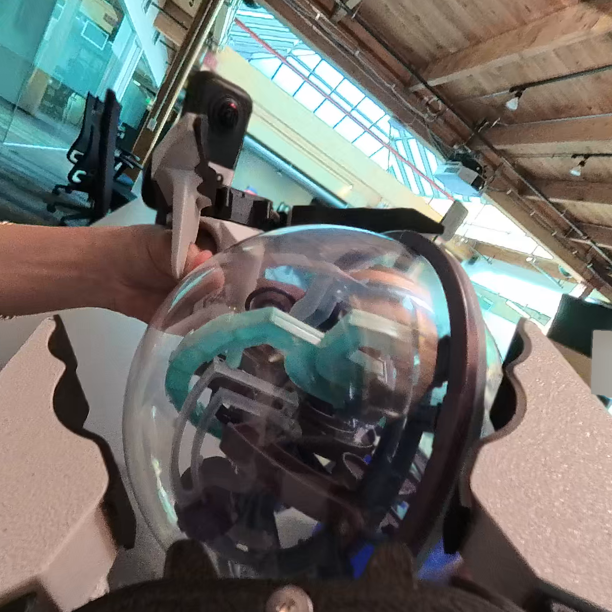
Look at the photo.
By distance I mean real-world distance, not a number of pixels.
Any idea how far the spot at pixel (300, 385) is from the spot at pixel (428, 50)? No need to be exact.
584 centimetres
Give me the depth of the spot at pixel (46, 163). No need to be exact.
489 centimetres
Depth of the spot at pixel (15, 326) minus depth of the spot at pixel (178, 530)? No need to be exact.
23 centimetres
